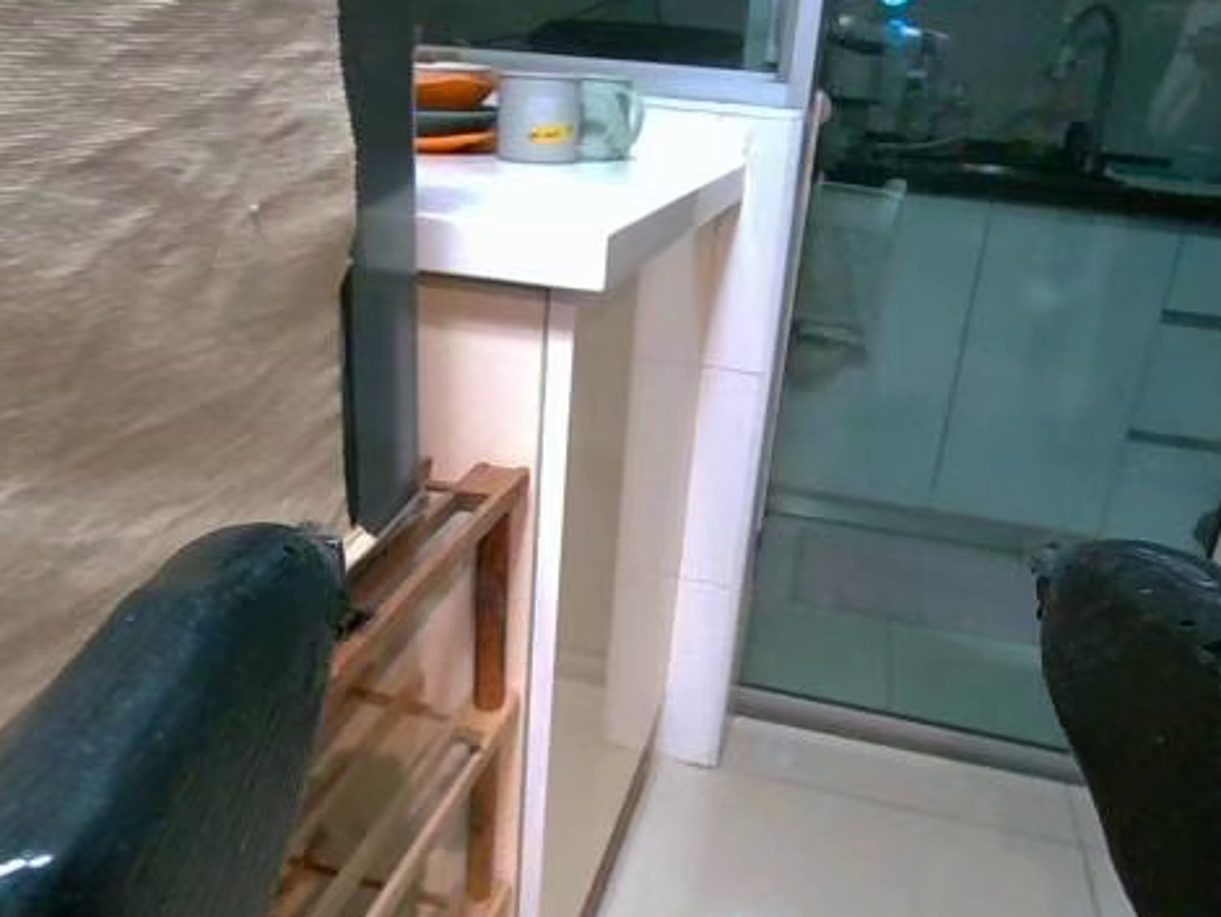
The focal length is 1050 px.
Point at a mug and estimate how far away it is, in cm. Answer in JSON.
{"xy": [539, 100], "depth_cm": 92.2}
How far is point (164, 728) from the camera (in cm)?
6.4
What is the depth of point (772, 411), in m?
1.169
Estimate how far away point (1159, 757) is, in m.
0.080
